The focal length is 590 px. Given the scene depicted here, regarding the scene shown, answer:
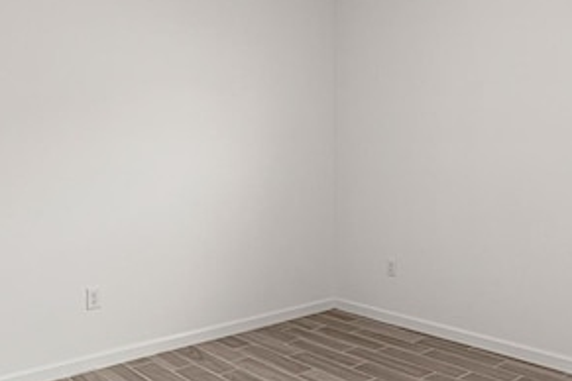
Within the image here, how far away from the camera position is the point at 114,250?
12.0 ft

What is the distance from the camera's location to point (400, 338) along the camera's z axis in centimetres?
407

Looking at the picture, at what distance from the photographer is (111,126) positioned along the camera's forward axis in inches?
142

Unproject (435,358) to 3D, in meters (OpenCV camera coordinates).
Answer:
(0.93, 1.03, 3.66)

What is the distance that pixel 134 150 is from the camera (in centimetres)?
371

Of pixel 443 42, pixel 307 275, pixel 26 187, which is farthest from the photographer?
pixel 307 275

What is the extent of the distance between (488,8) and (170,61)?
2074mm

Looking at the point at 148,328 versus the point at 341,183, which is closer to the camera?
the point at 148,328

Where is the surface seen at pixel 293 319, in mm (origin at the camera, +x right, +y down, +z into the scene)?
(74, 966, 4579)

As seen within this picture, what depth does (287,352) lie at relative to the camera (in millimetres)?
3834

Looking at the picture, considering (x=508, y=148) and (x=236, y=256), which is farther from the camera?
(x=236, y=256)

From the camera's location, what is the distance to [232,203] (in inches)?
166

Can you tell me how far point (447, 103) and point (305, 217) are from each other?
1436mm

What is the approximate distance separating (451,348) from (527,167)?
49.9 inches

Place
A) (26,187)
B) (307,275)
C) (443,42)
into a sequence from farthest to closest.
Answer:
(307,275) → (443,42) → (26,187)

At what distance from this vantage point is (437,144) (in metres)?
4.02

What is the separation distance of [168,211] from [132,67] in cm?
93

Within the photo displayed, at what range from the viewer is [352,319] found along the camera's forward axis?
457cm

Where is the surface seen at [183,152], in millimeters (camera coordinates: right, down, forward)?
(-661, -262, 3942)

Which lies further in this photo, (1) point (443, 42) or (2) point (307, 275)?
(2) point (307, 275)

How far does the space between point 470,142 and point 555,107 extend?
62cm

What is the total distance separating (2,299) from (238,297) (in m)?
1.55

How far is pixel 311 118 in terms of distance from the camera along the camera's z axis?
15.3 feet
